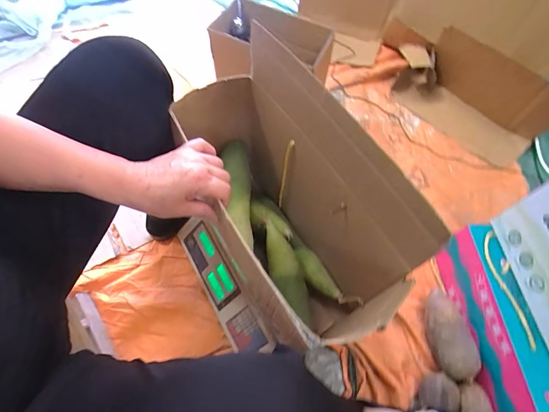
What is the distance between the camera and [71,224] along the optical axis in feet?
1.293

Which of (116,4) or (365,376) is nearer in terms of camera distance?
(365,376)

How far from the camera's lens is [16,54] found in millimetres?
1003

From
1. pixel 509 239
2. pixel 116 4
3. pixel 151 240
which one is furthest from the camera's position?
pixel 116 4

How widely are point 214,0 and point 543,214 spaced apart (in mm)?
1279

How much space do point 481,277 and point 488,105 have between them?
64.8 cm

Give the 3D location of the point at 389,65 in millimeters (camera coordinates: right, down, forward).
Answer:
(378, -462, 1052)

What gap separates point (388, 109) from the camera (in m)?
0.996

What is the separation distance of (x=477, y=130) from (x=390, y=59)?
36.9 centimetres

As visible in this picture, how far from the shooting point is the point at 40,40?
102.3 centimetres

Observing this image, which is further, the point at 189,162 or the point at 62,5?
the point at 62,5

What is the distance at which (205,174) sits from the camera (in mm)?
354

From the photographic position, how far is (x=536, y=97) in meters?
0.866

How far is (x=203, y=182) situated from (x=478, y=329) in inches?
23.57

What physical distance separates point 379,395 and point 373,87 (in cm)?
90.2

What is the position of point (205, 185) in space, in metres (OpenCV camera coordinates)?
(-0.077, -0.022, 0.353)

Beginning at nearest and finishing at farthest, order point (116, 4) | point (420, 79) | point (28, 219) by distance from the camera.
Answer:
1. point (28, 219)
2. point (420, 79)
3. point (116, 4)

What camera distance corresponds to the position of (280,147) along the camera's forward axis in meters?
0.506

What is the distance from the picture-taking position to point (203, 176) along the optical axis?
1.155ft

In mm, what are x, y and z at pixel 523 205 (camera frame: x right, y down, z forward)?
(450, 0, 577)

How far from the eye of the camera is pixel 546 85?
83.4 cm

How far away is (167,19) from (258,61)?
1.012m
